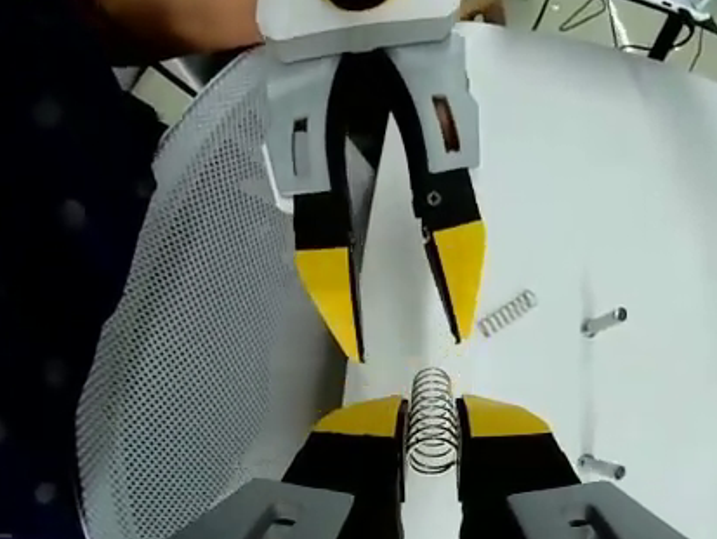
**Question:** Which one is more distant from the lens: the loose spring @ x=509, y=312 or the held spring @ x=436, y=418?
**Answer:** loose spring

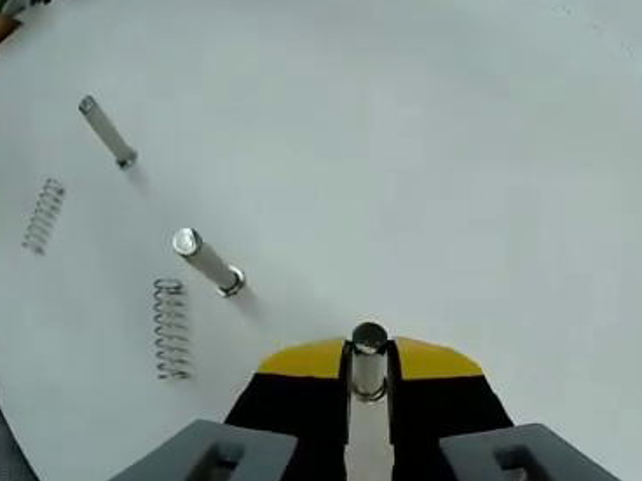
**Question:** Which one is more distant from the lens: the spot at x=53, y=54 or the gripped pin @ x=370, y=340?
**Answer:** spot at x=53, y=54

